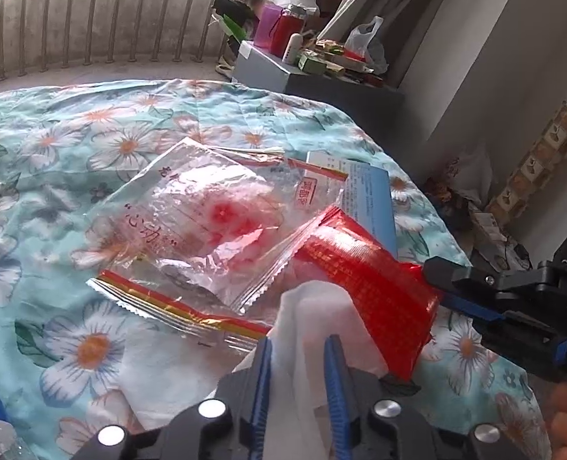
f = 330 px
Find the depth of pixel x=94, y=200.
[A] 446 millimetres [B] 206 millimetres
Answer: B
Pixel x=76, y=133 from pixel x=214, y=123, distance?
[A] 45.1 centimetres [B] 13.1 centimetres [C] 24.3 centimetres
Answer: B
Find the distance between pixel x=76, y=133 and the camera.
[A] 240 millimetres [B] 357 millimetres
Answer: A
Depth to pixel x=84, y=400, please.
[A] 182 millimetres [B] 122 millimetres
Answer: B
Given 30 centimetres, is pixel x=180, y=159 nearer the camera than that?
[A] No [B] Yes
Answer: B
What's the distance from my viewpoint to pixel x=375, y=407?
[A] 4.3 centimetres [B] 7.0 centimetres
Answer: B
